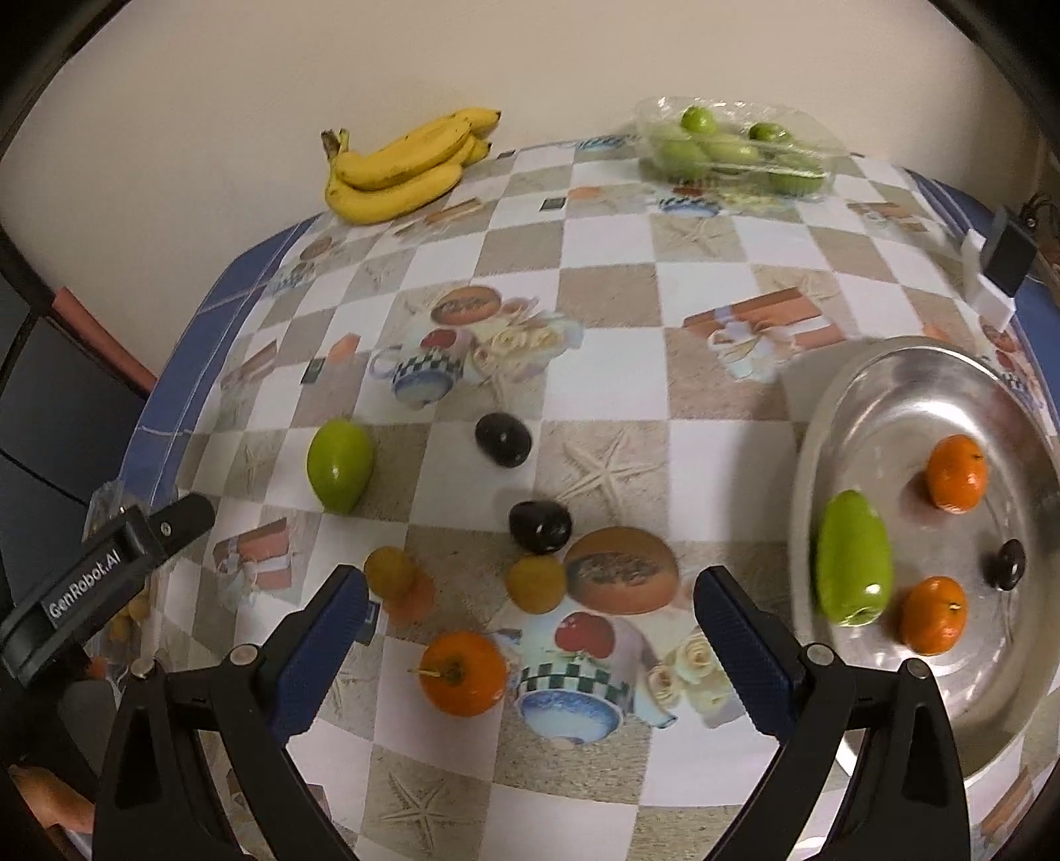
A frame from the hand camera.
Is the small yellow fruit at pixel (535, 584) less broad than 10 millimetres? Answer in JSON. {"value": false}
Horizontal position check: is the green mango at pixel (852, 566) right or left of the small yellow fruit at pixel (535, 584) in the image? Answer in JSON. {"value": "right"}
